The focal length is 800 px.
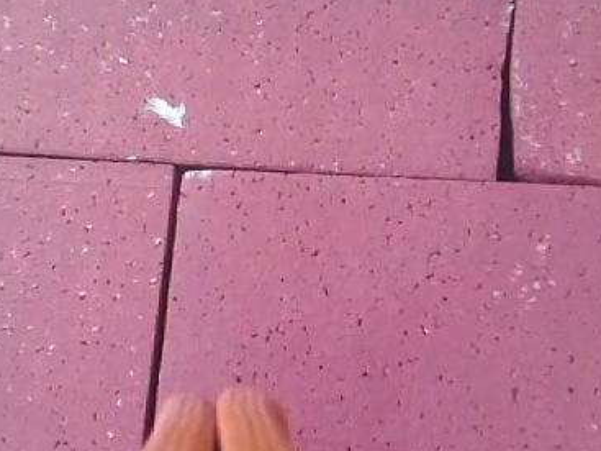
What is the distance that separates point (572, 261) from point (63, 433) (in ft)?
0.596

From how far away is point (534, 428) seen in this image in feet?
0.860

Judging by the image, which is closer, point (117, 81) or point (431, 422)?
point (431, 422)

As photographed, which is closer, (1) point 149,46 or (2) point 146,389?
(2) point 146,389

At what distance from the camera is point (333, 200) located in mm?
283

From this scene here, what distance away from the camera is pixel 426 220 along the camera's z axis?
0.913 feet

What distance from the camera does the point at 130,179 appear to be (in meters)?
0.294

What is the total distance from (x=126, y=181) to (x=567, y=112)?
0.154 meters

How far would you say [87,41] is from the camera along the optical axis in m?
0.307

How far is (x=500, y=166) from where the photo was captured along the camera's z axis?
0.920 ft

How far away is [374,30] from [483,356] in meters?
0.120

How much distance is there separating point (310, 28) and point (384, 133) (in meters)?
0.048

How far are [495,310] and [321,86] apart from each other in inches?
3.86

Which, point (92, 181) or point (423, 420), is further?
point (92, 181)

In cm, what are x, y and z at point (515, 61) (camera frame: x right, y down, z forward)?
(7.3, -5.6, 28.6)

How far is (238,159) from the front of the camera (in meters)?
0.291

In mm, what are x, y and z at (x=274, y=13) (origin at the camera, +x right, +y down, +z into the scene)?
(-10, -78, 300)

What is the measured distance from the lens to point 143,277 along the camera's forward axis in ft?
0.938

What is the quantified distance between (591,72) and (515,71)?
24mm

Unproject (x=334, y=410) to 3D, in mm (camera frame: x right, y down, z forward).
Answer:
(11, 62, 270)

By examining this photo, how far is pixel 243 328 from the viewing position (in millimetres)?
278
